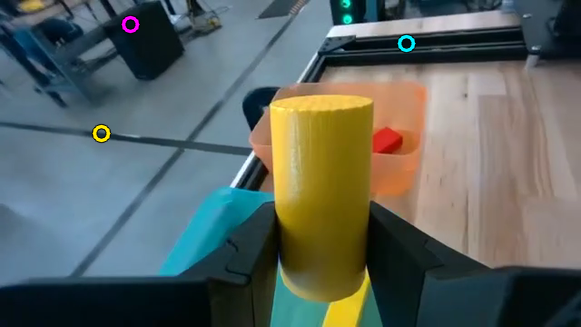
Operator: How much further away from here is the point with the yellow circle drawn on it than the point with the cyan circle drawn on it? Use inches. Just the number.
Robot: 74.8
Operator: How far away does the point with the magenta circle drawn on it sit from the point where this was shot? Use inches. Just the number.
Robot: 104.2
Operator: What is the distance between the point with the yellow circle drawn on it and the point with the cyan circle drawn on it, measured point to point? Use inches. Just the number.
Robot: 102.8
